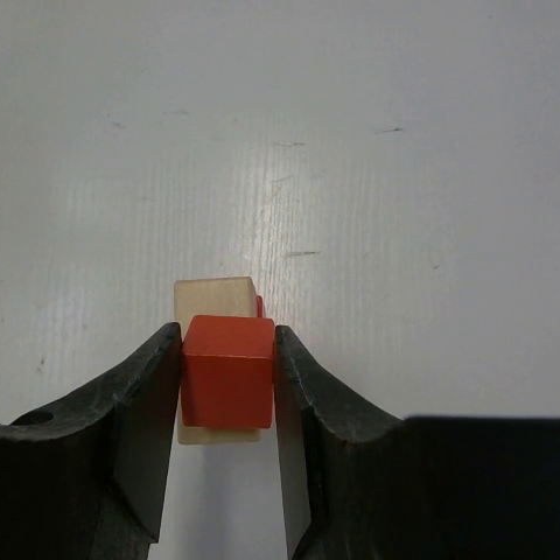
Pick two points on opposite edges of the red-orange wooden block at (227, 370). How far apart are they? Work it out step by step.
Physical size ≈ 3.6 cm
Edge pixels: (226, 428), (228, 317)
Apparent size = √((228 - 226)² + (428 - 317)²) = 111 px
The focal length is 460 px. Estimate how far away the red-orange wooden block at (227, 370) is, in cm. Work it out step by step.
Distance from the camera = focal length × physical size / apparent size = 460 × 3.6 / 111 = 14.9 cm
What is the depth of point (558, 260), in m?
0.23
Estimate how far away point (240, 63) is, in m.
0.27
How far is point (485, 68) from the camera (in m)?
0.26
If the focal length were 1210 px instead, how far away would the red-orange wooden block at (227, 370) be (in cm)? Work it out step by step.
Distance from the camera = focal length × physical size / apparent size = 1210 × 3.6 / 111 = 39.2 cm
